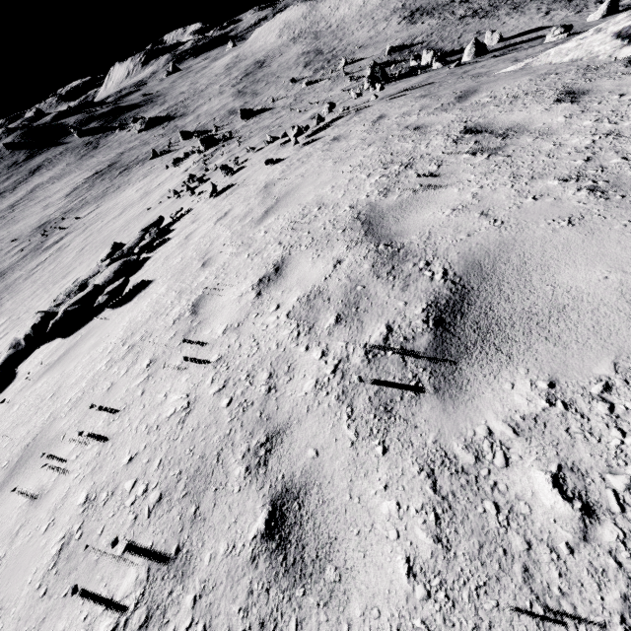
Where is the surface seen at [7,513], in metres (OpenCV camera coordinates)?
(-2.39, 1.54, 2.45)

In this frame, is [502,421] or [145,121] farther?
[145,121]

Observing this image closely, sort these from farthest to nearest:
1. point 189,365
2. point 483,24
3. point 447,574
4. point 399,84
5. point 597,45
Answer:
point 483,24 → point 399,84 → point 597,45 → point 189,365 → point 447,574

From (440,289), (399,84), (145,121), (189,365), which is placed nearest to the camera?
(440,289)

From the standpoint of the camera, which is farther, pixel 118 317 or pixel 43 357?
pixel 43 357

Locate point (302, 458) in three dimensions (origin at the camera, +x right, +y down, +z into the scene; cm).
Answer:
(-7, 74, 162)

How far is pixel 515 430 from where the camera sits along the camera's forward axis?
4.28 feet

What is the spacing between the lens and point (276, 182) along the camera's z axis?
6559 mm

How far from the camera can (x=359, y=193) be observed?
3936 millimetres

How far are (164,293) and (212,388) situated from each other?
3.07m

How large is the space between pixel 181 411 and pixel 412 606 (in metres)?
1.82

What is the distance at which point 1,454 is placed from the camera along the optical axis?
3400 mm

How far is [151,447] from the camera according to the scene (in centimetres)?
216

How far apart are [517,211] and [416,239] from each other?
734 mm

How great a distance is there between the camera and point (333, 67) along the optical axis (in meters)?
48.6

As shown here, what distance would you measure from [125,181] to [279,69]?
153ft

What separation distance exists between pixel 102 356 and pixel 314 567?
4010 mm

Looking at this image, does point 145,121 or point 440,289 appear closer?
point 440,289

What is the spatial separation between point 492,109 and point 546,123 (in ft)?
4.45

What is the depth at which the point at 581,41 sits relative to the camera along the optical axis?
5.39m

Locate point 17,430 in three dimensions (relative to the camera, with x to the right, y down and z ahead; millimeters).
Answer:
(-3488, 1343, 3689)

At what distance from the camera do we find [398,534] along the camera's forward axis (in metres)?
1.21

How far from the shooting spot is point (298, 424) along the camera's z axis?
1.79 meters
